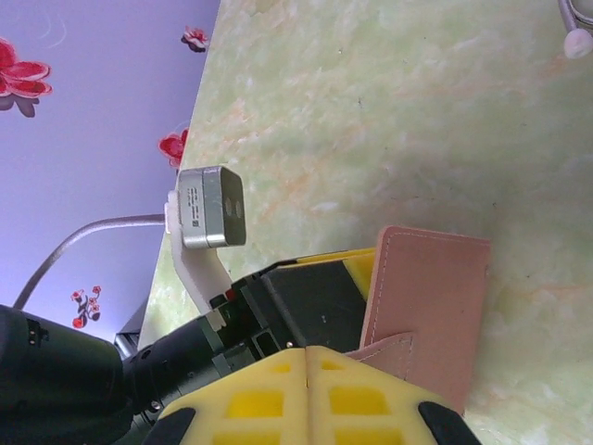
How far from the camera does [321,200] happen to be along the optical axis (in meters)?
0.309

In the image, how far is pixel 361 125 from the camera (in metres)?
0.289

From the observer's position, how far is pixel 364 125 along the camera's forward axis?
0.944 ft

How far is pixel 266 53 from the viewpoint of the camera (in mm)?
405

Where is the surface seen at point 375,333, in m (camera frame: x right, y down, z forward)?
(0.028, 0.040, 0.131)

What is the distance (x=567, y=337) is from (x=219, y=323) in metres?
0.168

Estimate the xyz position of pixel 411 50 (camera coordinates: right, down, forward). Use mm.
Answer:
(84, -128, 266)

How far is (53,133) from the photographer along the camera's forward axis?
482mm

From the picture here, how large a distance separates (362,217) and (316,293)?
125 mm

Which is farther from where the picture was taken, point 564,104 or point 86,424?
point 564,104

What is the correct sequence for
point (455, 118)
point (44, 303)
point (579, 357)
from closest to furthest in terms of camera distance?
point (579, 357) → point (455, 118) → point (44, 303)

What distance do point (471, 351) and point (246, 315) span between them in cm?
11.9

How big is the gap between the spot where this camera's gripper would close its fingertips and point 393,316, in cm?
5.6

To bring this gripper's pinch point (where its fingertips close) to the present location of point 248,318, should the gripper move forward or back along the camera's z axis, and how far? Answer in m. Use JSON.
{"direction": "forward", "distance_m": 0.067}

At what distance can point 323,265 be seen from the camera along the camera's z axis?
0.169 metres

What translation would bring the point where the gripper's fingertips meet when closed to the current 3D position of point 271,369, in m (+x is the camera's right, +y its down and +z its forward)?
(-0.008, -0.005, -0.014)

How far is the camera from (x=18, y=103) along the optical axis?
453 mm

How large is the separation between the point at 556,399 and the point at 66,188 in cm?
57.8

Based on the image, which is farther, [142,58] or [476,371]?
[142,58]

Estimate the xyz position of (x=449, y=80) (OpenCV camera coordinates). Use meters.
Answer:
(0.101, -0.096, 0.241)

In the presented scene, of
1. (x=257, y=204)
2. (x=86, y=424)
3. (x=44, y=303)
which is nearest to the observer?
(x=86, y=424)

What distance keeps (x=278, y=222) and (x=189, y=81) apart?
0.372 metres

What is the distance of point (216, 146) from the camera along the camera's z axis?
1.487 ft

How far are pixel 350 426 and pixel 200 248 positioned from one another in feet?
0.466

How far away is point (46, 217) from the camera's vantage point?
19.51 inches

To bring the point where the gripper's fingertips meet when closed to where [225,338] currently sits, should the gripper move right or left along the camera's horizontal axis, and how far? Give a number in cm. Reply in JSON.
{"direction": "left", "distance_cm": 3.4}

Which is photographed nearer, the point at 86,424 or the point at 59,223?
the point at 86,424
